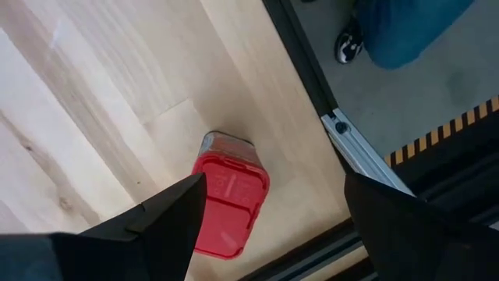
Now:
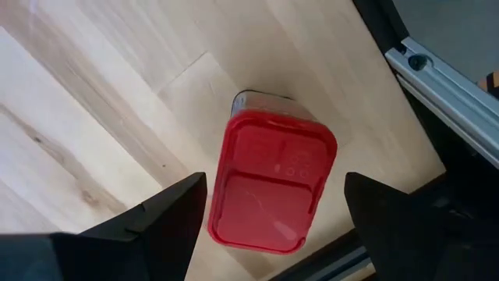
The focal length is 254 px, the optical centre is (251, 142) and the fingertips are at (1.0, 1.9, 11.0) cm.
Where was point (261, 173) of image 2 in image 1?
[217, 197]
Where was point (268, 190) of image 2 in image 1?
[220, 209]
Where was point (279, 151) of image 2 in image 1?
[229, 182]
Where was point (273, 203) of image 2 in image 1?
[222, 219]
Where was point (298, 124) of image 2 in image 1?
[244, 165]
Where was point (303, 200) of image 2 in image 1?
[243, 218]
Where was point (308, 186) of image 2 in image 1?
[248, 209]
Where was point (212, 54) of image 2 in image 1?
[192, 100]
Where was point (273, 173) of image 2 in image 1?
[225, 197]
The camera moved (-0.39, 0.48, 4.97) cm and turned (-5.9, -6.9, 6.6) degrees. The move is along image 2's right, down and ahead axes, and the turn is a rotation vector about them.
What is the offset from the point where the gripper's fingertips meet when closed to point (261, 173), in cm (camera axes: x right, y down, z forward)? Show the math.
Match in image 1: (217, 197)
Lens distortion: small
Without the rotation = (217, 197) rotated by (5.9, 6.9, -6.6) degrees = (253, 172)
Parallax in x = 253 - 261 = -8 px, too small to triangulate
Depth by eye ≈ 10.5 cm
Right of the camera = (x - centre x) * depth / focal length = (261 - 251) * 10.5 / 254 = 0.4 cm
Down from the camera = (y - centre y) * depth / focal length = (173 - 142) * 10.5 / 254 = 1.3 cm
From the fingertips = (right, down, depth) - fingertips = (0.4, 1.3, 10.5) - (1.0, 1.9, 11.0) = (-0.6, -0.6, -0.5) cm
Is that point where the fingertips would close? yes
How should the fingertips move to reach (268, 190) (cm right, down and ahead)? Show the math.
Match in image 1: (220, 209)
Lens distortion: small
Without the rotation = (220, 209) rotated by (5.9, 6.9, -6.6) degrees = (257, 183)
Parallax in x = 257 - 268 = -11 px
Pixels from centre = 257 - 251 = 6 px
Depth = (focal length * move right - pixels from centre * move ahead) / parallax = (254 * (-0.39) - 6 * 4.97) / (-11) = (-99.06 - 29.82) / (-11) = -128.88 / (-11) = 11.7 cm
Right of the camera = (x - centre x) * depth / focal length = (268 - 251) * 11.7 / 254 = 0.8 cm
Down from the camera = (y - centre y) * depth / focal length = (190 - 142) * 11.7 / 254 = 2.2 cm
From the fingertips = (right, down, depth) - fingertips = (0.8, 2.2, 11.7) - (1.0, 1.9, 11.0) = (-0.2, 0.3, 0.7) cm
Is that point where the fingertips would close? maybe
